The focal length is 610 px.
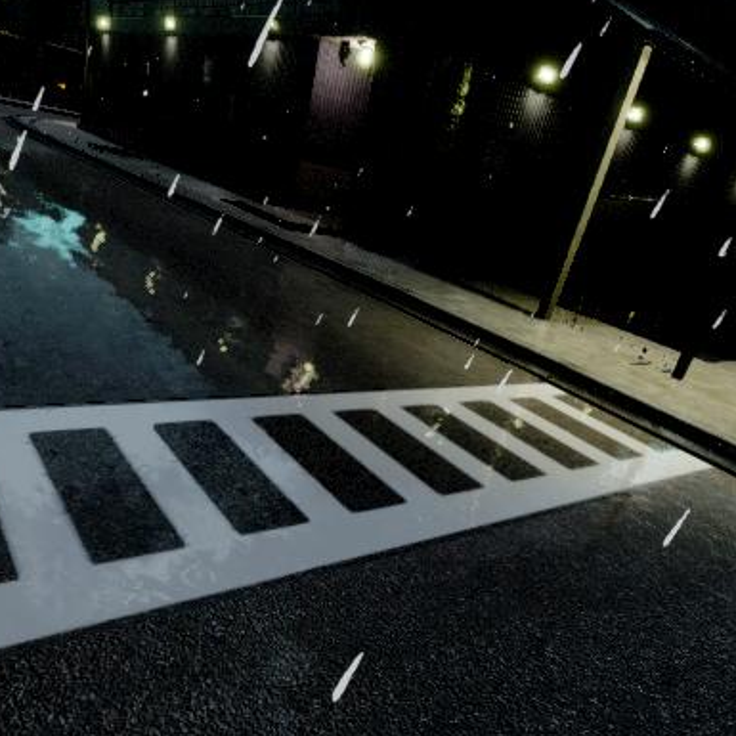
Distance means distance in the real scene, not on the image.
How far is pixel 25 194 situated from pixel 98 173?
8098 mm

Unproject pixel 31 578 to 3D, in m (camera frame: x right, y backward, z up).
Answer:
(-2.02, -3.44, -1.26)

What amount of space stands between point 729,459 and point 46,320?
9.19m

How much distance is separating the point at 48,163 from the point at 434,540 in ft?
74.7

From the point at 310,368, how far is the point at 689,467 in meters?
5.13

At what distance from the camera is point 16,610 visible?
318cm

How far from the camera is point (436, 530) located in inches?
199

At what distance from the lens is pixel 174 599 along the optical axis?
3.56 meters

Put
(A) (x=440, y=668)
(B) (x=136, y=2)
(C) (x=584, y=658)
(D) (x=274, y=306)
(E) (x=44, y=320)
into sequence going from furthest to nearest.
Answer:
1. (B) (x=136, y=2)
2. (D) (x=274, y=306)
3. (E) (x=44, y=320)
4. (C) (x=584, y=658)
5. (A) (x=440, y=668)

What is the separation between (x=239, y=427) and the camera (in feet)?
19.9

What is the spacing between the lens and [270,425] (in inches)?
247

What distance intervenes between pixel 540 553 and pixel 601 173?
33.8 ft

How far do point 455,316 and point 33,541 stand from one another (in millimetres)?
9642

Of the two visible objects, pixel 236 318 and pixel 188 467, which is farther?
pixel 236 318

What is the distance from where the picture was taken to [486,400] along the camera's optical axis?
8729 mm

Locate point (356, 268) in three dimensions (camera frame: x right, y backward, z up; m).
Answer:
(-0.30, -14.78, 2.21)

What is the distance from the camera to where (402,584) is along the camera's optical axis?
4247mm

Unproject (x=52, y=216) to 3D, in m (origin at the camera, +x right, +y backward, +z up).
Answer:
(-6.90, -13.75, 3.20)

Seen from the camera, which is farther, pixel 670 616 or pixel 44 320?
pixel 44 320

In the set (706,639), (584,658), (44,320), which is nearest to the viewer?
(584,658)

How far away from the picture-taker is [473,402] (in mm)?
8512

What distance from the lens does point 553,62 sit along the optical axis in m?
19.7

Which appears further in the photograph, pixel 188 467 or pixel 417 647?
pixel 188 467
